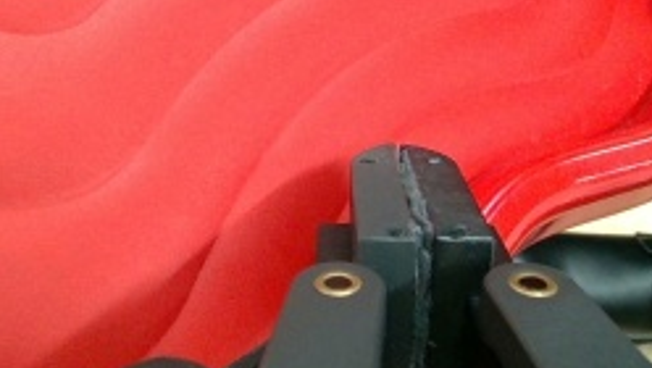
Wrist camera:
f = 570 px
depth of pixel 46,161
~9.7cm

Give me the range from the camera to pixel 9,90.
~9.5cm

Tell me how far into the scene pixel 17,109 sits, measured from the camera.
~9.5cm

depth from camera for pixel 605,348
~6.0cm

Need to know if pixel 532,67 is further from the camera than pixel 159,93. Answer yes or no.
yes

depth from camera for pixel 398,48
~13.3cm

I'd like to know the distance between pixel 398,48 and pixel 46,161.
~7.8cm

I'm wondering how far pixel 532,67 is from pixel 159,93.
~9.6cm

